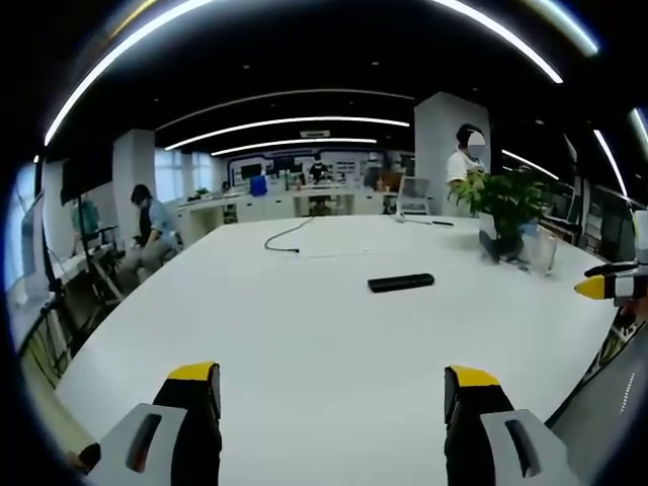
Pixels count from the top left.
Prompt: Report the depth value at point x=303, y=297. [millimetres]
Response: Roughly 412 millimetres.

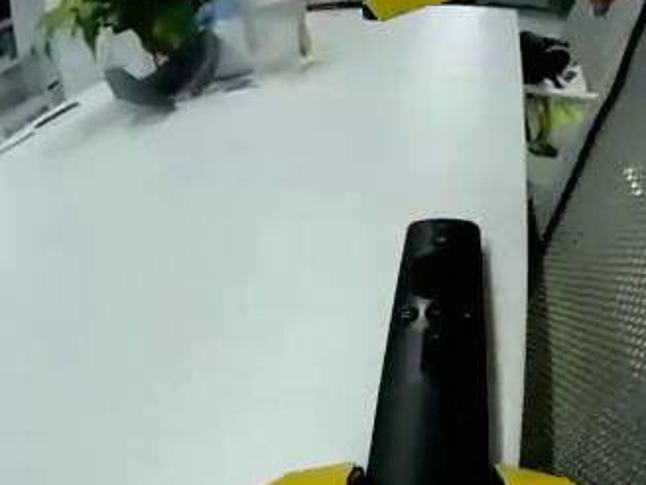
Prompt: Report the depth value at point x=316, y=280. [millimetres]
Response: Roughly 206 millimetres.

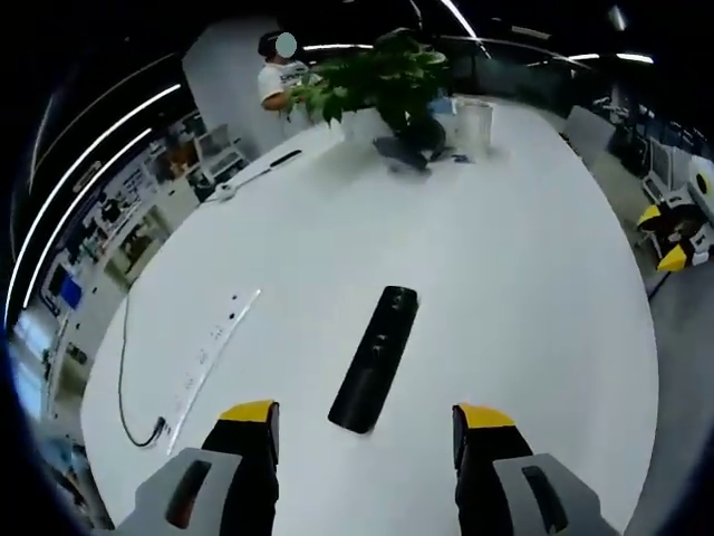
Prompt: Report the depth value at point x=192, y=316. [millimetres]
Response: Roughly 315 millimetres.

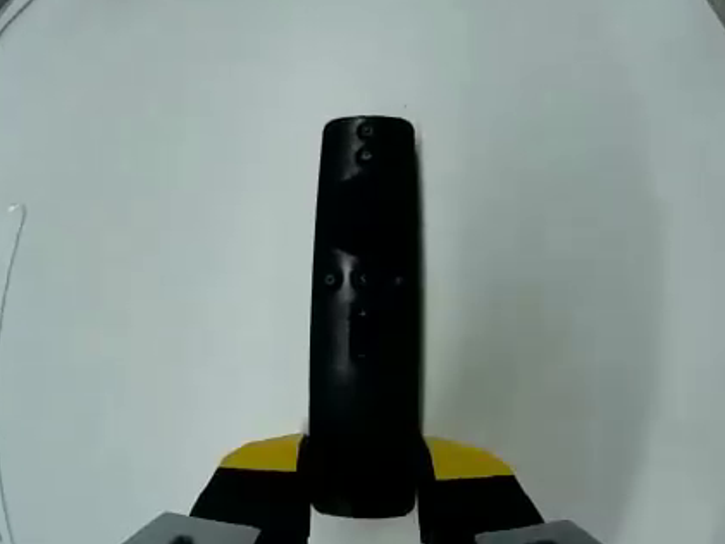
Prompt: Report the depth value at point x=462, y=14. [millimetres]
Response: Roughly 170 millimetres.

